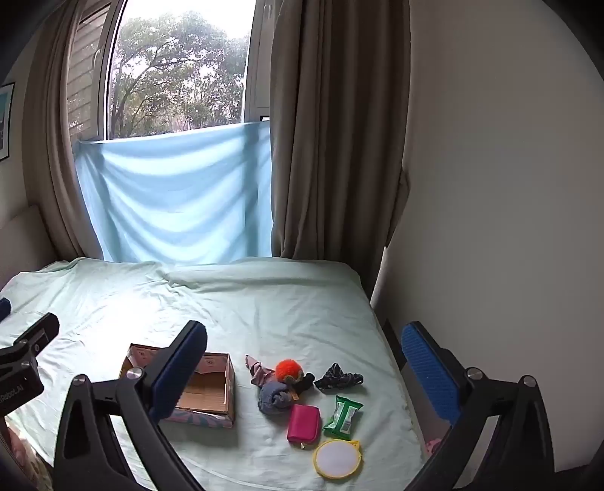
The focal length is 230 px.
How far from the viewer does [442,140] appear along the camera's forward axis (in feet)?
1.825

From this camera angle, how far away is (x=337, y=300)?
0.828 metres

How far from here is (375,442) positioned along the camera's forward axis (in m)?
0.393

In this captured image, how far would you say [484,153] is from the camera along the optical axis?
40.2 cm

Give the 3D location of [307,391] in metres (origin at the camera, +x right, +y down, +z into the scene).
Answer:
(0.016, 0.355, 0.531)

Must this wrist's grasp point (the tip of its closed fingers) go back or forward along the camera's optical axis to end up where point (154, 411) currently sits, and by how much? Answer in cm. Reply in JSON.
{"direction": "back", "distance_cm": 7.6}

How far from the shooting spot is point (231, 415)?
16.10 inches

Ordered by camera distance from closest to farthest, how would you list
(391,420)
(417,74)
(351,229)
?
(391,420) → (417,74) → (351,229)

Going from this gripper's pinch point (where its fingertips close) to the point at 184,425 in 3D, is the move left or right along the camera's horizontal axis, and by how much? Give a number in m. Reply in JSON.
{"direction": "left", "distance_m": 0.289}

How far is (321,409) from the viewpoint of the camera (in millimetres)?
483

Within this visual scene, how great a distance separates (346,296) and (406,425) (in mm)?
517

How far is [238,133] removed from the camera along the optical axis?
0.923m

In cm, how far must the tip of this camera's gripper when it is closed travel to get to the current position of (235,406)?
51.5

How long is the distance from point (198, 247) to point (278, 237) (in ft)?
1.660

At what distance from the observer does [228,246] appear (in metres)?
1.195

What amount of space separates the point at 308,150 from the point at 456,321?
2.404ft

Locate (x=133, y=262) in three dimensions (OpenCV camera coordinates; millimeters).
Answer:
(-1030, 44, 1147)

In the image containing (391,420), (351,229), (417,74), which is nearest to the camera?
(391,420)

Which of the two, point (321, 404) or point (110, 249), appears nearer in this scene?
point (321, 404)

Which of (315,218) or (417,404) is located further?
(315,218)

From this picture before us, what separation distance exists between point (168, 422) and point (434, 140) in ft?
3.687

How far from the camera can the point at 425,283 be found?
2.326 feet

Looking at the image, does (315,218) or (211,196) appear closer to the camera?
(315,218)

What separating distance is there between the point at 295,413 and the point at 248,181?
3.135ft

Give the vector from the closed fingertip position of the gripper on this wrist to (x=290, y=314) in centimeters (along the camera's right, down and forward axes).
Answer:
(-3.9, 16.4, 63.9)

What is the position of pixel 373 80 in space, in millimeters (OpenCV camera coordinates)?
(269, -658, 657)

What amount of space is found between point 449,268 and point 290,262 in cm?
61.0
